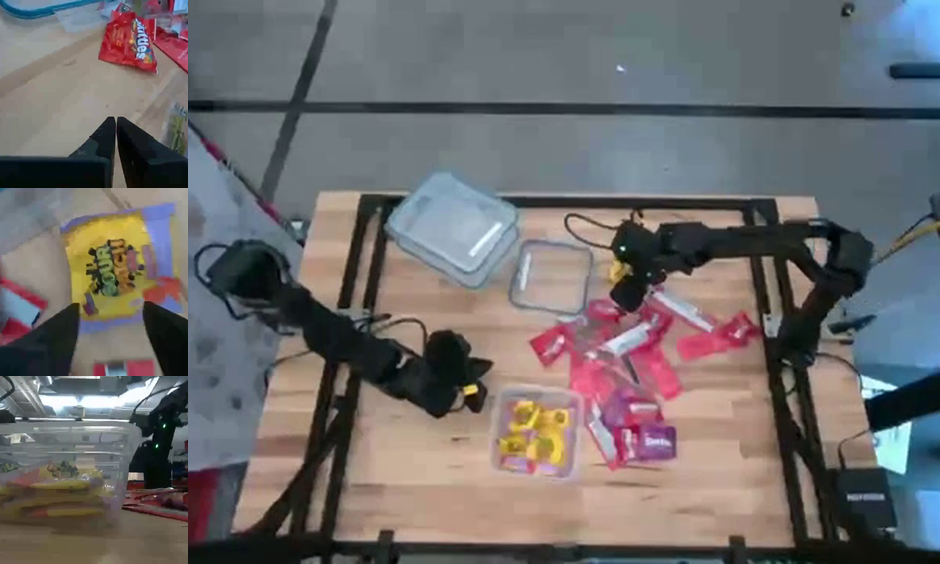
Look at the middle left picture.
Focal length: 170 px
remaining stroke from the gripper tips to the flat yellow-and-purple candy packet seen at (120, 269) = 2.4 cm.
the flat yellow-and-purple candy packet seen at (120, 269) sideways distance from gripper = Right by 0.6 cm.
